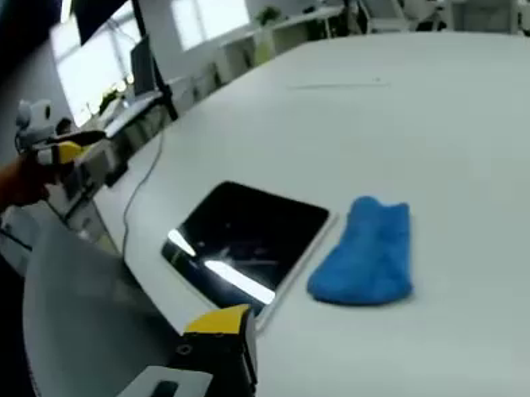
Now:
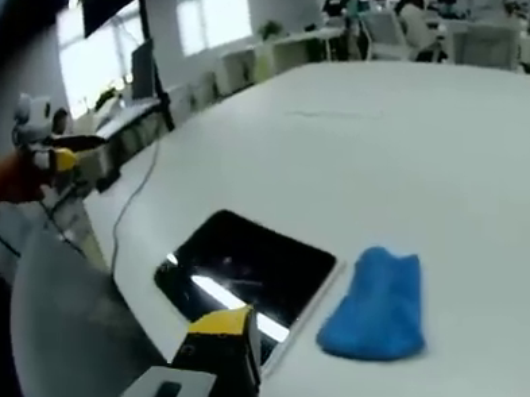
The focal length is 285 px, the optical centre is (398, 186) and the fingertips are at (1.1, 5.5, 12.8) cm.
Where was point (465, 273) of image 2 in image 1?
[456, 221]
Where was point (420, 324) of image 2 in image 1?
[408, 269]
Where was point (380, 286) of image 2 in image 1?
[369, 234]
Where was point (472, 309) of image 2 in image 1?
[463, 255]
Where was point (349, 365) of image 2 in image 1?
[338, 312]
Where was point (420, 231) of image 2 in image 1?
[411, 183]
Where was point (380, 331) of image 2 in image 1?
[369, 277]
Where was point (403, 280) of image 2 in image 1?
[392, 227]
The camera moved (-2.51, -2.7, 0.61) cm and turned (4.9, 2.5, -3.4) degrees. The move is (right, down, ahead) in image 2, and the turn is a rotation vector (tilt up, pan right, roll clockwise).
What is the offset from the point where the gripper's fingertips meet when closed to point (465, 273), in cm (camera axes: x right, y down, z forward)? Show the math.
Match in image 1: (456, 221)
Lens distortion: too large to triangulate
Estimated depth ~ 27.6 cm
Right of the camera ~ 6.9 cm
Down from the camera ~ 8.9 cm
Offset = (right, down, depth) - fingertips = (6.9, 8.9, 27.6) - (1.1, 5.5, 12.8) = (5.8, 3.4, 14.8) cm
If I closed now, would that point be between the fingertips? no
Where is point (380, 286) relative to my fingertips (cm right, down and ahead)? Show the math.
Match in image 1: (369, 234)
Lens distortion: small
Corrected for the turn = (369, 234) rotated by (-4.9, -2.5, 3.4) degrees = (352, 258)
Shift in x = 352 - 380 = -28 px
Pixels from centre = 352 - 398 = -46 px
Depth = (focal length * move right - pixels from centre * move ahead) / shift = (285 * (-2.51) - (-46) * 0.61) / (-28) = (-715.35 - (-28.06)) / (-28) = -687.29 / (-28) = 24.5 cm
Right of the camera ~ -1.7 cm
Down from the camera ~ 9.0 cm
Offset = (right, down, depth) - fingertips = (-1.7, 9.0, 24.5) - (1.1, 5.5, 12.8) = (-2.8, 3.5, 11.7) cm
If I closed now, would that point be between the fingertips? no
